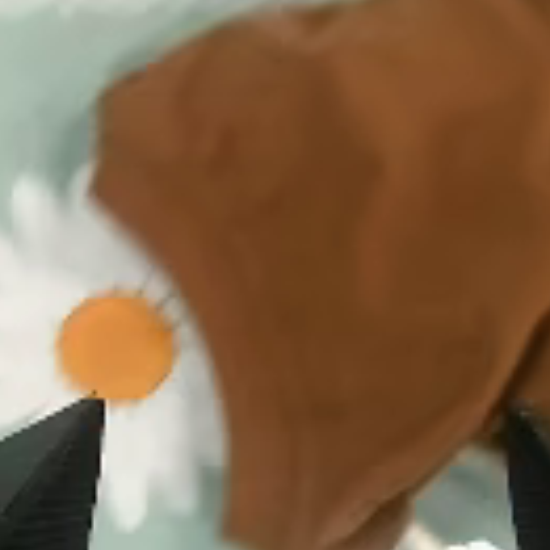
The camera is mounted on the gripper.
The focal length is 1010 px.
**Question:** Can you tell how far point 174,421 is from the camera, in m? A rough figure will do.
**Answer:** 0.33 m from the camera.

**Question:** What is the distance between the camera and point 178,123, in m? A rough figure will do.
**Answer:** 0.31 m.

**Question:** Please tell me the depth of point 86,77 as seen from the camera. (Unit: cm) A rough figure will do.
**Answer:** Maybe 32 cm.

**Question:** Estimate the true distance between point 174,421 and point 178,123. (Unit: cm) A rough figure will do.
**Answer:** The distance is about 10 cm.

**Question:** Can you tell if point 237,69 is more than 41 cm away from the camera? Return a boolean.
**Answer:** false

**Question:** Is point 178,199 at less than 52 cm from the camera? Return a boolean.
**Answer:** true

